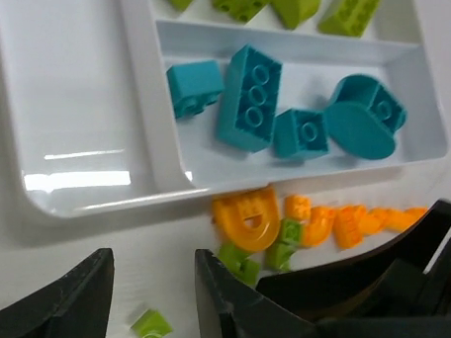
Query: Suppose the image is mirrored top-to-bottom; is the lime green brick seen at 351,12 then positioned lower in it than the teal-blue plastic brick seen at 252,78? Format: JSON
Result: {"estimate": "yes"}
Query: Scanning this photo from top to bottom, which do you reach first, the teal-blue plastic brick seen at 252,78 or the small green brick seen at 245,269? Format: JSON
Result: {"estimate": "the teal-blue plastic brick"}
Query: If every pixel's x were replaced by width minus x, which side would the lime green brick seen at 351,12 land on, left or right? Format: JSON
Result: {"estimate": "left"}
Query: Suppose a check flags an error unless the teal-blue plastic brick seen at 252,78 sits left of the gripper from the camera's view. Would the check pass? Format: JSON
Result: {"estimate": "no"}
Query: After rotating the frame by 180°, which direction from the small green brick seen at 245,269, right or left, would you look to find the lime green brick seen at 351,12? Format: JSON
Result: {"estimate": "left"}
